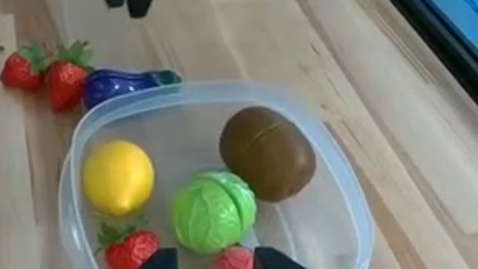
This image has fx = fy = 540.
Query: If the robot picked up the tupperware, which horizontal direction would it need to carry it to reach the strawberry at pixel <69, 69>?
Result: left
Query: Tell me if the yellow lemon is up or down from the tupperware in this photo.
Result: down
Query: Is the yellow lemon too wide relative to a 60 mm gripper opening? (yes/no)
Result: no
Query: Judging by the image, which way, down or up, should the tupperware go to reach the strawberry at pixel <69, 69>?
Result: up
